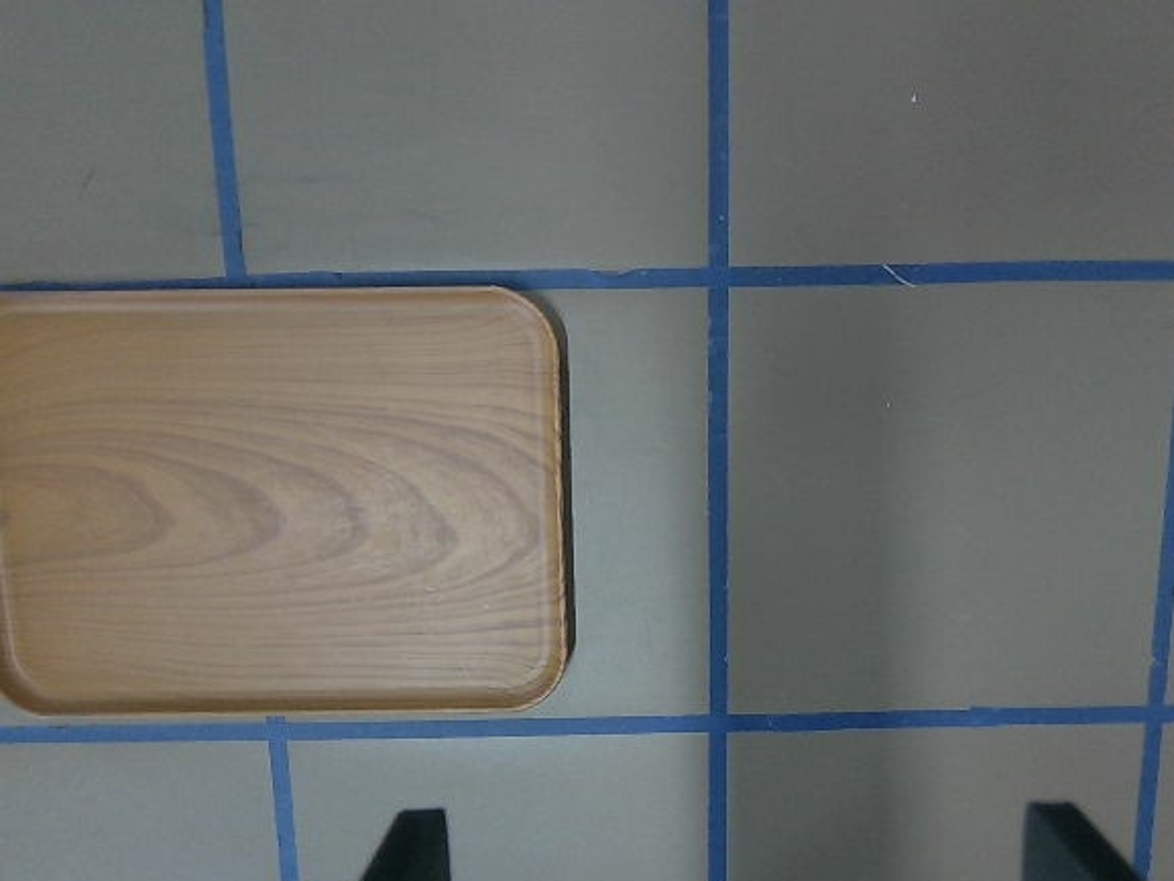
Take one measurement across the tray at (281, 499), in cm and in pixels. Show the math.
Actual size ≈ 22.5 cm
Edge pixels: (281, 292), (285, 711)
Size in pixels = sqrt((285 - 281)^2 + (711 - 292)^2) = 419 px
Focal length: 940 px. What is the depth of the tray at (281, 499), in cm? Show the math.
Depth = focal length * actual size / size in pixels = 940 * 22.5 / 419 = 50.5 cm
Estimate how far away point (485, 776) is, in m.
0.52
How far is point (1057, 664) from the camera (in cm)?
51.6
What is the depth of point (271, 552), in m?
0.50
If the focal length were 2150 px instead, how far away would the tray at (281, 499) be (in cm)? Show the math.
Depth = focal length * actual size / size in pixels = 2150 * 22.5 / 419 = 115.5 cm
